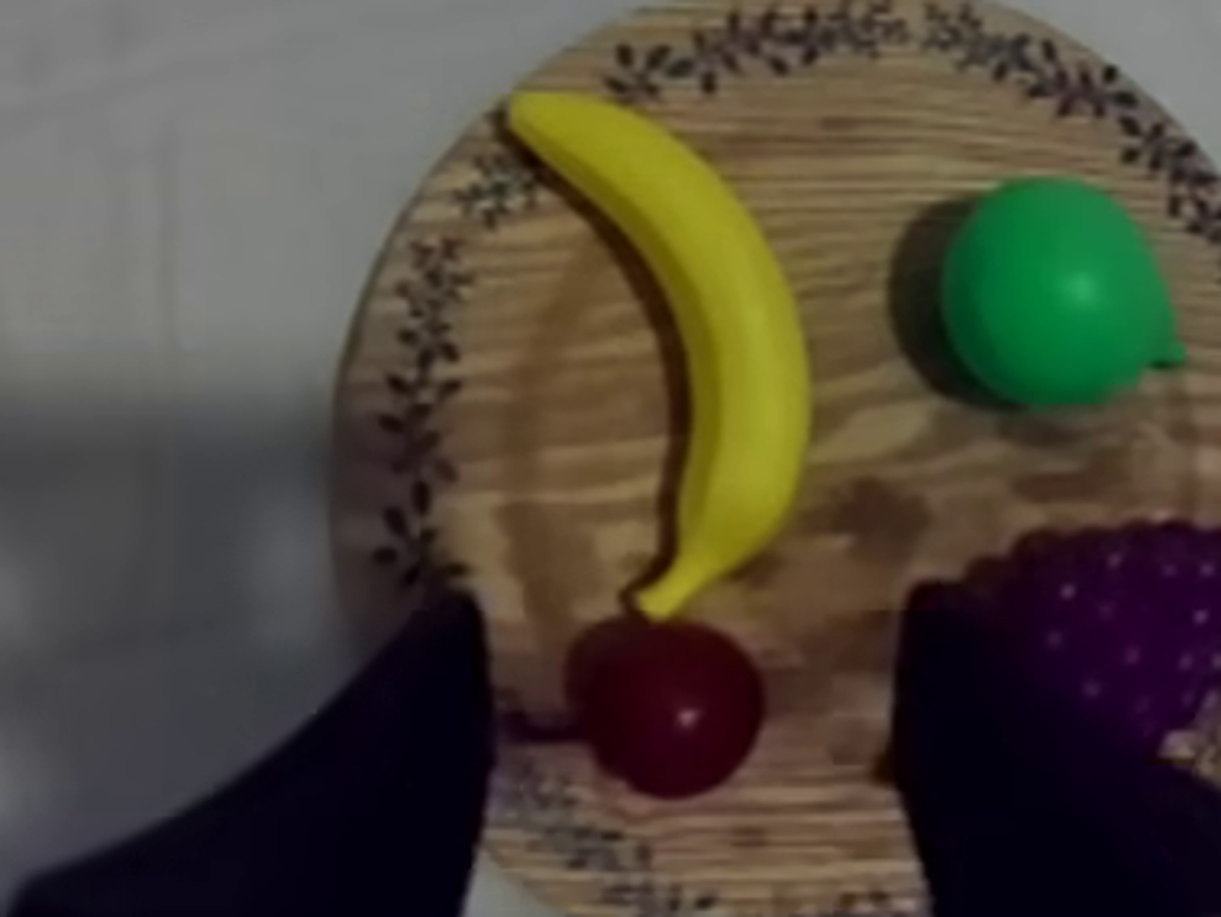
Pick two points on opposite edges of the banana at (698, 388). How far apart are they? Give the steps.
Physical size ≈ 13.7 cm
Opposite edges: (623, 107), (744, 559)
Apparent size = √((744 − 623)² + (559 − 107)²) = 468 px
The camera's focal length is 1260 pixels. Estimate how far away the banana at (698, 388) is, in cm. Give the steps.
Distance from the camera = focal length × physical size / apparent size = 1260 × 13.7 / 468 = 36.9 cm
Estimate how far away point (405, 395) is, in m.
0.366
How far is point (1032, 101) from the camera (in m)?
0.407
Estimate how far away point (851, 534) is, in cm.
39.2
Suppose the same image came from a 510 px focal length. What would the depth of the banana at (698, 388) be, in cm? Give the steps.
Distance from the camera = focal length × physical size / apparent size = 510 × 13.7 / 468 = 14.9 cm
